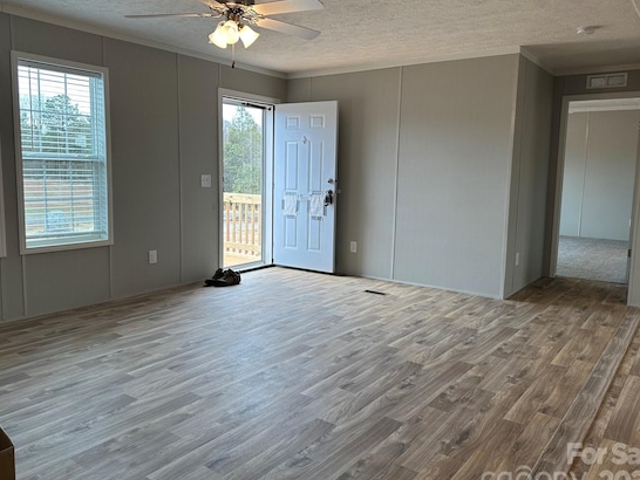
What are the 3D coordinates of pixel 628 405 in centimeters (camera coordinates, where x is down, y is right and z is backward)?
(91, 170, -284)

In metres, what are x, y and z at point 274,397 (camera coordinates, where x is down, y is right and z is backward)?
(0.87, -0.25, -2.80)

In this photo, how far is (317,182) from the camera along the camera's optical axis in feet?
19.8

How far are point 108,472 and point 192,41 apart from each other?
3.86m

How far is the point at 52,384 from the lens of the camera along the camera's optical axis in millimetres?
2889

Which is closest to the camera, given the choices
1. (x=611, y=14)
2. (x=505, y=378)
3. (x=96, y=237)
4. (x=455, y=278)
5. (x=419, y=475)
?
(x=419, y=475)

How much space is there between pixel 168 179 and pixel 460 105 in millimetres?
3033

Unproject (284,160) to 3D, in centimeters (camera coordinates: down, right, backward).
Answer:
(-98, -44, -627)

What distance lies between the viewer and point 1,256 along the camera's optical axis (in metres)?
3.83

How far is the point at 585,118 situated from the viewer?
9726mm

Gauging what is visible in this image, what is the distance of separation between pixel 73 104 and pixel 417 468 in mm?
3838

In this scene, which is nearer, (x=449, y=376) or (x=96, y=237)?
(x=449, y=376)

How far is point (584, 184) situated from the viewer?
9827mm

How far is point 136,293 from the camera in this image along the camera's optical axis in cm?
486

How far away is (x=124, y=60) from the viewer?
4521 mm

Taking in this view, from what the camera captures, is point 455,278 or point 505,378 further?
point 455,278

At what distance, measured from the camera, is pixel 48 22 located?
3966 millimetres

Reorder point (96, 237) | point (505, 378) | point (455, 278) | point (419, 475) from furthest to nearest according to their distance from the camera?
point (455, 278) → point (96, 237) → point (505, 378) → point (419, 475)

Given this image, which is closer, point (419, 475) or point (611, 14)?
point (419, 475)

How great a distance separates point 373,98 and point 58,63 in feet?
10.5

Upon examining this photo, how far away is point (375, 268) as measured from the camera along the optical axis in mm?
5915

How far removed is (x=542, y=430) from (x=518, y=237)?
124 inches

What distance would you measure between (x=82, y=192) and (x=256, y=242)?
278 centimetres
